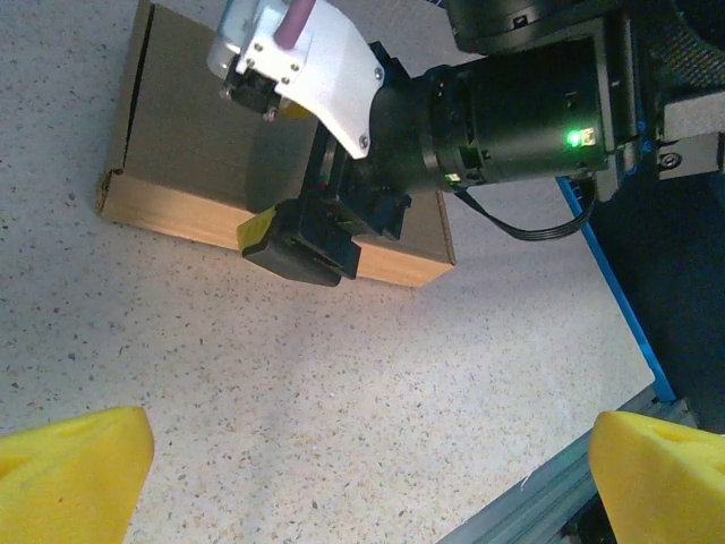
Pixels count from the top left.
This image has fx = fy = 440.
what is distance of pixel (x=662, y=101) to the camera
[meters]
Somewhere near 0.152 m.

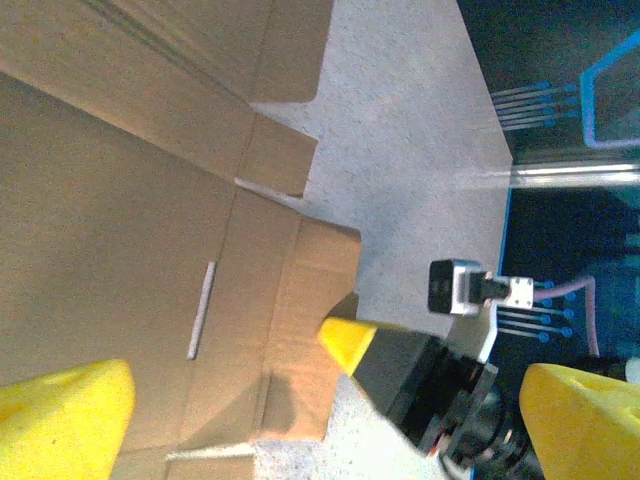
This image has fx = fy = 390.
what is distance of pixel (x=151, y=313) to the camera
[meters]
Somewhere near 0.203 m.

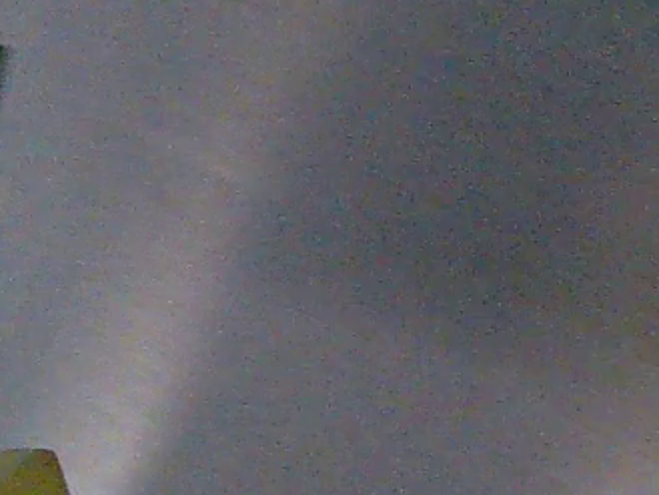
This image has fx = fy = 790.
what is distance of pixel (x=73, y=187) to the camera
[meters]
Somewhere near 0.168 m.

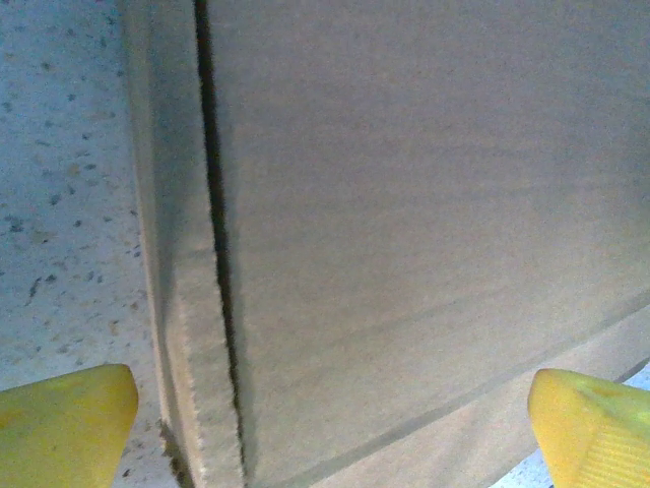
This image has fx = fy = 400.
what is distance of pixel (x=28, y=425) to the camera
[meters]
Somewhere near 0.064 m.

